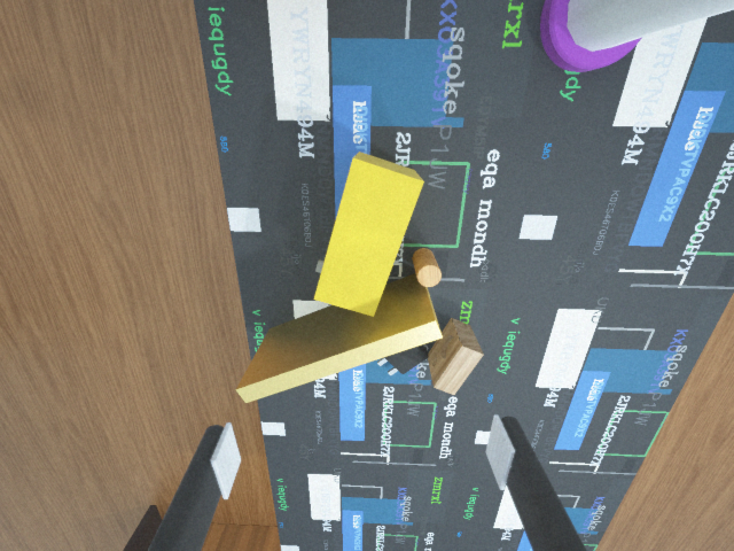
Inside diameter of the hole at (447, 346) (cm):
3
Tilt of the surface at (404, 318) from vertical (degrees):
0
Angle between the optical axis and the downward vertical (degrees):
24
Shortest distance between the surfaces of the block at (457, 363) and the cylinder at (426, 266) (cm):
8
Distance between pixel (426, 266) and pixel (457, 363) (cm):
13
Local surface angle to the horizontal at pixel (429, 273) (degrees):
0
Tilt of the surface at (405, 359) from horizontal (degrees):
0
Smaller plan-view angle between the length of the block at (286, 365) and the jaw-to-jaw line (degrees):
23
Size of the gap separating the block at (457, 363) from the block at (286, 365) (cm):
6
